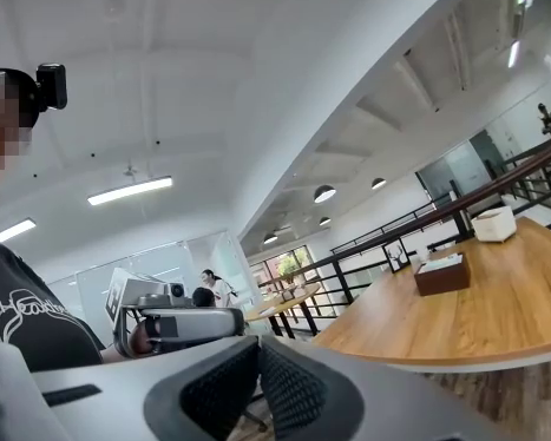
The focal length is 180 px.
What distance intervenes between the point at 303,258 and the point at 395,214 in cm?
375.9

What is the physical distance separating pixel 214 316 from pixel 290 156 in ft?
7.369

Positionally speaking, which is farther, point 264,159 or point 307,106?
point 264,159

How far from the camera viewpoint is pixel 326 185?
3.979 m

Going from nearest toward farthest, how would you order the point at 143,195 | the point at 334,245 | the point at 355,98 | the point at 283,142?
1. the point at 355,98
2. the point at 283,142
3. the point at 143,195
4. the point at 334,245

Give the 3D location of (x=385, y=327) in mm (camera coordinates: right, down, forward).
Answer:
(407, 367, 525)

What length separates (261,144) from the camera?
2.635 m

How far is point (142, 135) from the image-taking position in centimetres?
234.8

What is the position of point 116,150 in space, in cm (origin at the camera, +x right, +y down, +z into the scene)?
(-254.3, -126.4, 223.9)

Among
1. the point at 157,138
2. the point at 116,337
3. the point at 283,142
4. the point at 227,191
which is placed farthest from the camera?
the point at 227,191

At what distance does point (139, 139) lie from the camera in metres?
2.383

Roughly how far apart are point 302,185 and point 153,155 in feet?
13.526

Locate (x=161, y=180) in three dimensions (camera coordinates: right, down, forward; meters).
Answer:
(-1.608, -0.612, 2.260)

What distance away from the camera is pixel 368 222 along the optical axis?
6.832 m

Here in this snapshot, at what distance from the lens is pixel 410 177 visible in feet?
17.446

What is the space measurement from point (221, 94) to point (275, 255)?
511.7 cm

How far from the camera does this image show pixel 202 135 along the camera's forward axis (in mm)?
2990

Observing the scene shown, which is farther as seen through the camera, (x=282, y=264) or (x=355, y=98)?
(x=282, y=264)

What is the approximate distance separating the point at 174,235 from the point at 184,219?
0.406 meters

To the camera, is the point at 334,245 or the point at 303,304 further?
the point at 334,245

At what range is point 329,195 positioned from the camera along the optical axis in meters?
4.116

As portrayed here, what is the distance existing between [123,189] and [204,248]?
1.936m

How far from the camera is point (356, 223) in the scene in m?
7.151
